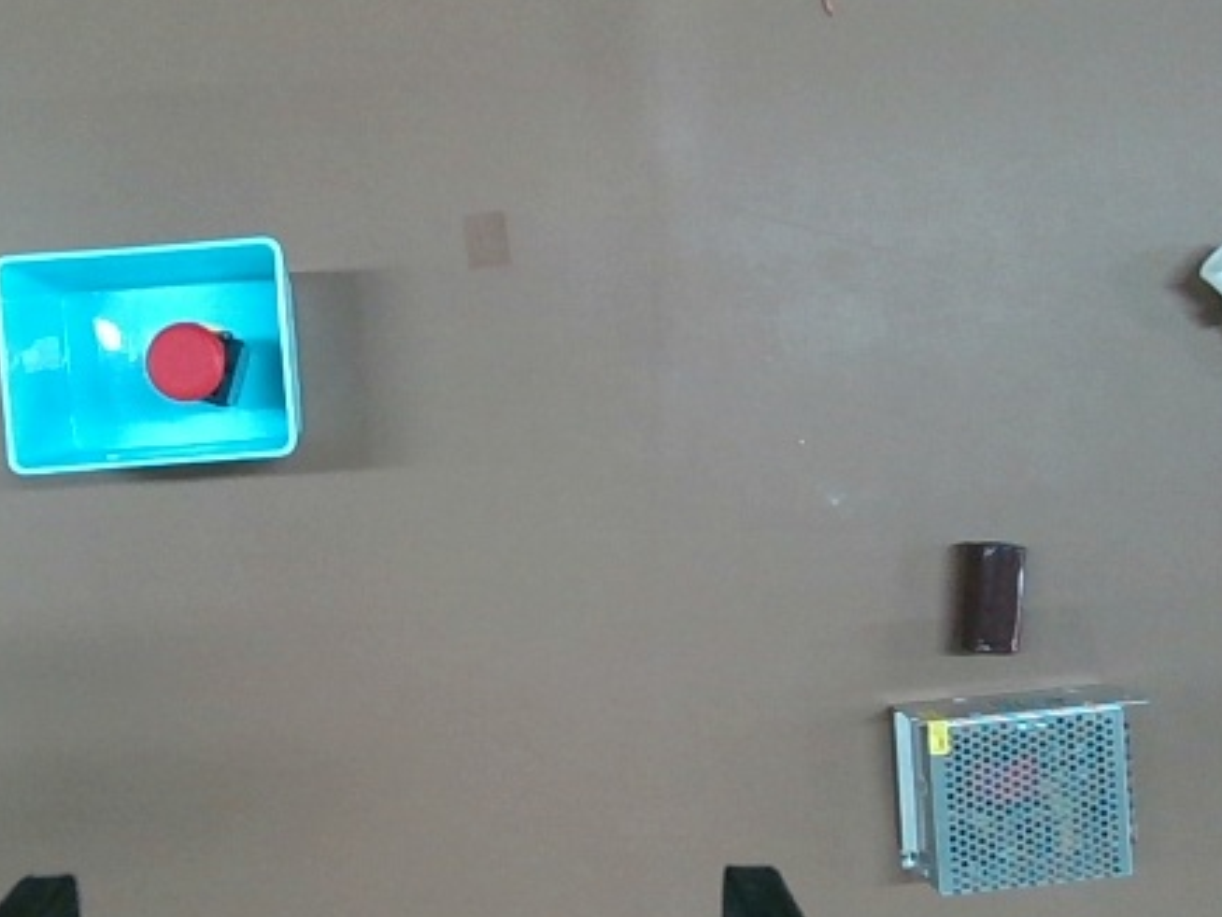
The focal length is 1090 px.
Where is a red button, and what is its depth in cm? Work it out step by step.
Location: (183, 360)
Opposite edges: (147, 361), (225, 361)
Span in pixels = 225 - 147 = 78 px
Physical span ≈ 3.8 cm
Depth = focal length × physical span / span in pixels = 1090 × 3.8 / 78 = 53.1 cm
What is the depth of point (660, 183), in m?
0.605
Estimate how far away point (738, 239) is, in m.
0.607
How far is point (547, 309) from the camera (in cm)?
60.8
